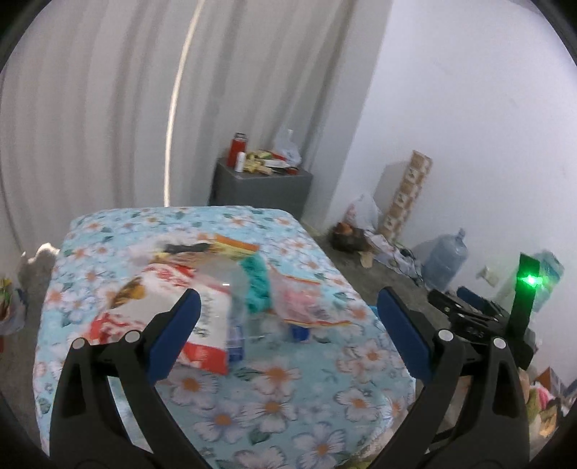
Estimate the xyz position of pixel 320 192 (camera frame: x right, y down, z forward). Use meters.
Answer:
(0.224, -0.283, 1.605)

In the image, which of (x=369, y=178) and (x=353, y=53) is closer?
(x=353, y=53)

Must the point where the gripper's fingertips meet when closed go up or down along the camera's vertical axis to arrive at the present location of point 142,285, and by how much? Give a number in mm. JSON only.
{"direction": "down", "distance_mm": 31}

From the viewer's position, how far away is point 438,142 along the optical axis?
4.441ft

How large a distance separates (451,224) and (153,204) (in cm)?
206.8

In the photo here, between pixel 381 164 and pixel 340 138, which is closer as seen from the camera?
pixel 340 138

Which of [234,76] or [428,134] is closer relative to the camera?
[234,76]

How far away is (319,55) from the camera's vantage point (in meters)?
1.191

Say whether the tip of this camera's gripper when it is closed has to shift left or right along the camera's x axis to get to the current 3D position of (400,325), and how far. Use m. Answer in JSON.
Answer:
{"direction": "right", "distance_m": 0.050}

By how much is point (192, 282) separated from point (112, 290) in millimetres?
174

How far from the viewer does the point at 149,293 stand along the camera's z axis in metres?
0.211

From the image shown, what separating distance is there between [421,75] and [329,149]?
1.119m

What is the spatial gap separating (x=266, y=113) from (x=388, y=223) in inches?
47.86

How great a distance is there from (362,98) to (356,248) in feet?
3.315

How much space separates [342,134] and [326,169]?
11.02 inches

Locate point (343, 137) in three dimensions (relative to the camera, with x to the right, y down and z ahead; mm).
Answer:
(358, -621, 1360)

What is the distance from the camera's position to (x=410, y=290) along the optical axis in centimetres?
133.6

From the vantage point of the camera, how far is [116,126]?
756 mm

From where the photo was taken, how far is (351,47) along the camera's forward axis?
3.651ft

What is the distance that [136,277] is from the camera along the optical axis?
0.230 m

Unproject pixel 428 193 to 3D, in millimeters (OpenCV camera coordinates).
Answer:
(1112, -303, 1510)

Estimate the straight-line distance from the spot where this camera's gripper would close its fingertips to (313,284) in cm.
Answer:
32.6

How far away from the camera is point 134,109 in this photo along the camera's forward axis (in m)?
0.754

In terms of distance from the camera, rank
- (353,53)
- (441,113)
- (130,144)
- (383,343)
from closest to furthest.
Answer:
(383,343), (130,144), (353,53), (441,113)

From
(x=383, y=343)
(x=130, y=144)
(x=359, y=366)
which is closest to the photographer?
(x=359, y=366)

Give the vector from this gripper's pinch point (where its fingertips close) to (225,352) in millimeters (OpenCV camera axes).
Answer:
(-65, 88, 63)

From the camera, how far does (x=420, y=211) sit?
1.593 metres
